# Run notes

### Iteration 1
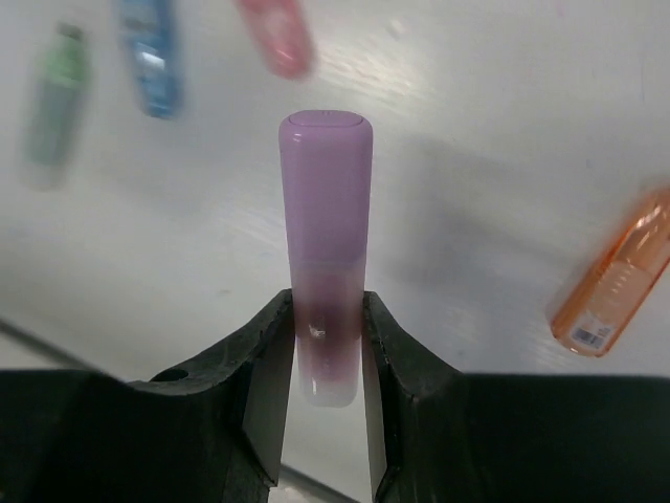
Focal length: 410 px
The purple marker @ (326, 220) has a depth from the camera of twelve centimetres.
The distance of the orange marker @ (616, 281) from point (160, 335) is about twenty-seven centimetres.
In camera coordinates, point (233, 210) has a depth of twenty-four centimetres.
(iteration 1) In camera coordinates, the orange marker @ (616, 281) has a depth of eighteen centimetres.
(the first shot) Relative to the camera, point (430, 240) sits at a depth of twenty-one centimetres.

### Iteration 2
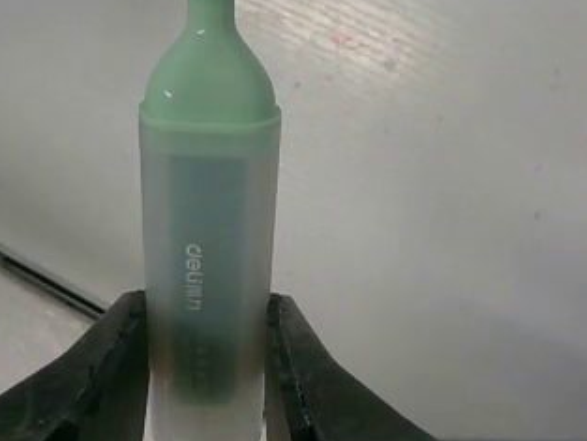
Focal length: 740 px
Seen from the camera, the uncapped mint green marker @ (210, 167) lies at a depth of twelve centimetres.
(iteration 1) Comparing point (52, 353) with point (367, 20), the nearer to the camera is point (367, 20).
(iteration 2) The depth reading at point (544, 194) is thirty-three centimetres.
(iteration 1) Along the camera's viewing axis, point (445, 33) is eighteen centimetres out.
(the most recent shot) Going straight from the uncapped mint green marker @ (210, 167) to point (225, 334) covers three centimetres.
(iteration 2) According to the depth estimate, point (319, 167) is thirty-five centimetres from the camera.
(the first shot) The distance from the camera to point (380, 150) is twenty-one centimetres.
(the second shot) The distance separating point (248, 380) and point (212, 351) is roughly one centimetre.
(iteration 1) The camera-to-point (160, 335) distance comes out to twenty-eight centimetres.
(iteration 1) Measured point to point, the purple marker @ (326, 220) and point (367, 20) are thirteen centimetres apart.
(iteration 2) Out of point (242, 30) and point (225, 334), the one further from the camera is point (242, 30).
